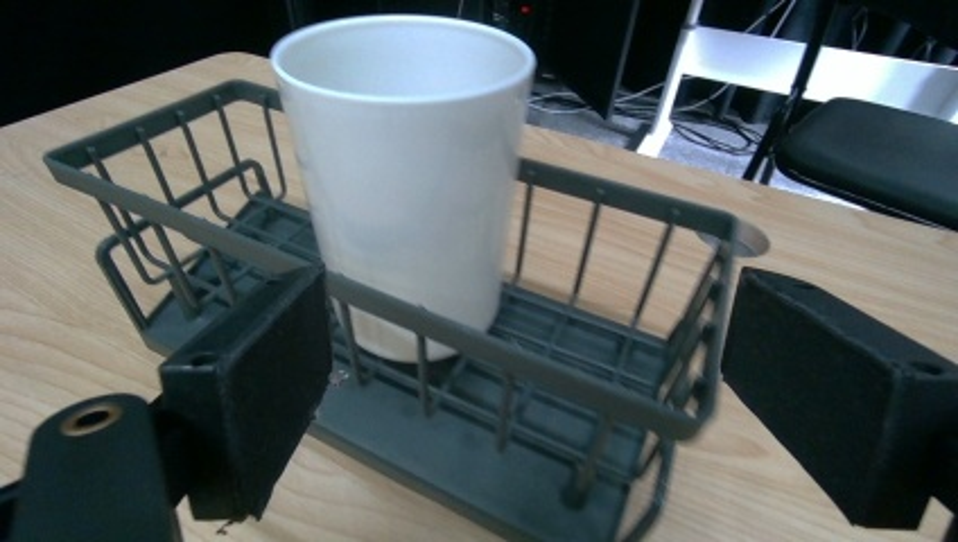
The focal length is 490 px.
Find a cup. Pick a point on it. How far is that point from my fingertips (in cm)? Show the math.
Where the fingertips would meet: at (517, 299), depth ≈ 11.2 cm
Cup: at (403, 84), depth ≈ 17.4 cm
Forward = object depth - fingertip depth = 17.4 - 11.2 = 6.2 cm
Right of the fingertips ≈ -3.5 cm
Down from the fingertips ≈ -7.3 cm
Distance = √(forward² + right² + down²) = √(6.2² + (-3.5)² + (-7.3)²) = 10.2 cm
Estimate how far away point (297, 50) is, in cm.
14.5
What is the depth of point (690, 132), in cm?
186.9
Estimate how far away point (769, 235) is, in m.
0.339
